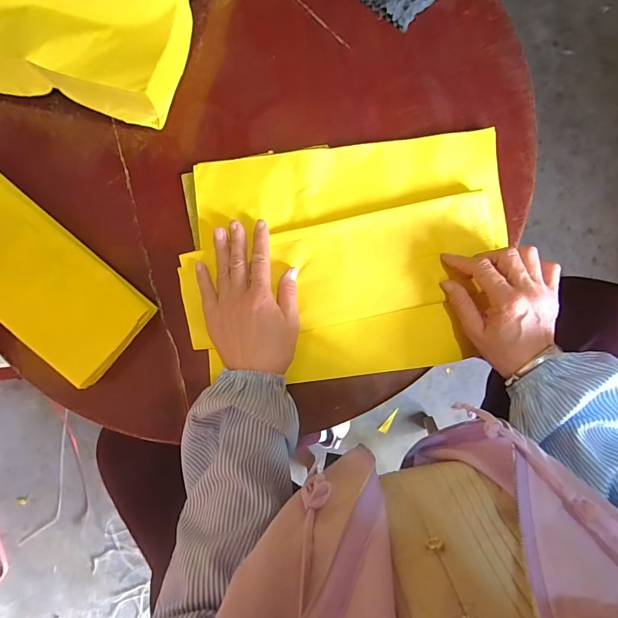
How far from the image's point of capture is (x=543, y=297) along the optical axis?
1.162 feet

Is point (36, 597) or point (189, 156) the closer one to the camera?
point (189, 156)

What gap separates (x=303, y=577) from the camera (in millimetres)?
220

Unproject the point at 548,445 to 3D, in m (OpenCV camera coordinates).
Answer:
(0.221, 0.126, 0.335)

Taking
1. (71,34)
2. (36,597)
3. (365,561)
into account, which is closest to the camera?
(365,561)

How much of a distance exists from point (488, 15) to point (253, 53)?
29.9cm

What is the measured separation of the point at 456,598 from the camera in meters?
0.187

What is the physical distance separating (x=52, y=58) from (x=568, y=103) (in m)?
1.069

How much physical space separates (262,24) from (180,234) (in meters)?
0.286

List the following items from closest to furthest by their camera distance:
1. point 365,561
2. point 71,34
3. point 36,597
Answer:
point 365,561, point 71,34, point 36,597

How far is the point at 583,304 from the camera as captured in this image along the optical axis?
1.530 feet

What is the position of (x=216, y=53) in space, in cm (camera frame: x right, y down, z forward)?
(-11.6, -31.9, 45.5)

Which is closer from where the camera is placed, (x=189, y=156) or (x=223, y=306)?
(x=223, y=306)

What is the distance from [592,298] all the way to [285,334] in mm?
390

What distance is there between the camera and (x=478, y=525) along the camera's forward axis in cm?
22.6

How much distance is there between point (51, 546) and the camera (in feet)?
2.887

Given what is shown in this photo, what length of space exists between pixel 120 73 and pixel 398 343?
0.418 m

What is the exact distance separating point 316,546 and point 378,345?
0.715 ft

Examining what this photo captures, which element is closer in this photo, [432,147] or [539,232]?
[432,147]

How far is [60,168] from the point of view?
0.441 meters

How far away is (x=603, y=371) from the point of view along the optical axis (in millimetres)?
322

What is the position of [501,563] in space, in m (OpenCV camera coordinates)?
(0.108, 0.143, 0.204)

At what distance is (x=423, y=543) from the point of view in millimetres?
225
